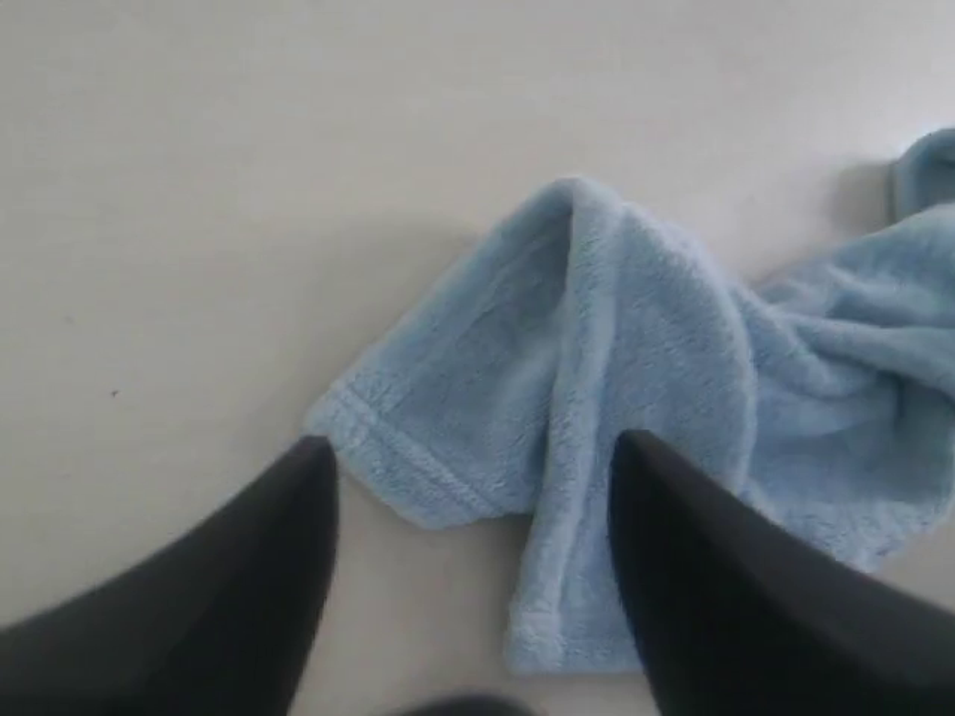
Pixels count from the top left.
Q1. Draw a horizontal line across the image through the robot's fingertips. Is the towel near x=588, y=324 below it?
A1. No.

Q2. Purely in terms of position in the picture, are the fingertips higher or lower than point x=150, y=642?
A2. Higher.

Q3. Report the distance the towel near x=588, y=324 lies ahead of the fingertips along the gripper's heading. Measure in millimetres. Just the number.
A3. 151

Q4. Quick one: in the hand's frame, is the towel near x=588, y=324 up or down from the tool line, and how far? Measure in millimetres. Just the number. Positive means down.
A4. 22

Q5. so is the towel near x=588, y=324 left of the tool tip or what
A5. No.

